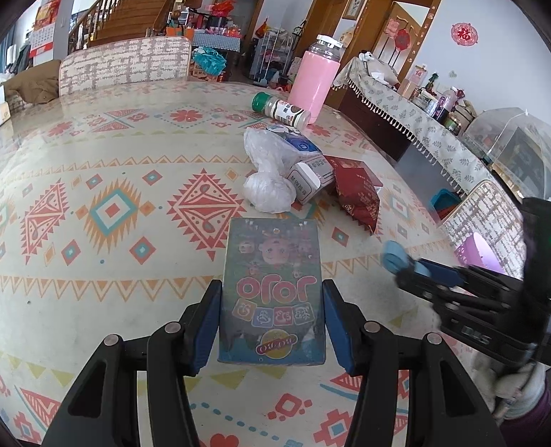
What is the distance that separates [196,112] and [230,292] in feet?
1.08

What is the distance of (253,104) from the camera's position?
0.35 m

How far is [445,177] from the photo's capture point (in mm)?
819

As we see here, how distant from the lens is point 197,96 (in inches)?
14.70

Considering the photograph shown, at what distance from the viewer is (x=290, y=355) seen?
0.300 ft

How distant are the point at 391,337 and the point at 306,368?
8.9 cm

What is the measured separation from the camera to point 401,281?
0.16m

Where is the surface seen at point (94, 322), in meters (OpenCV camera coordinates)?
(-0.123, 0.067, 0.100)

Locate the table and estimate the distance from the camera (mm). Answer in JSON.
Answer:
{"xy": [95, 162], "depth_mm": 190}

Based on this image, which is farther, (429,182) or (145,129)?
(429,182)

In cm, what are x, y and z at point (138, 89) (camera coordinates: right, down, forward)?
(-30.9, -30.7, 35.6)

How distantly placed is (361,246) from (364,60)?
1.67 meters

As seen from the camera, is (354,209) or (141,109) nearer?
(354,209)

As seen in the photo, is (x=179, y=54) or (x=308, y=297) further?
(x=179, y=54)

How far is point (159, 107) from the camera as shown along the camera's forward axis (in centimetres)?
30.9

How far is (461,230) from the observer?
53.6 cm

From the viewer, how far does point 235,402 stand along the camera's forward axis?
0.328 feet

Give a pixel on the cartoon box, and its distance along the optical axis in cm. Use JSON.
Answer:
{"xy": [272, 294], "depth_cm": 10.9}

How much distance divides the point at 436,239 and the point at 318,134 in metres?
0.28
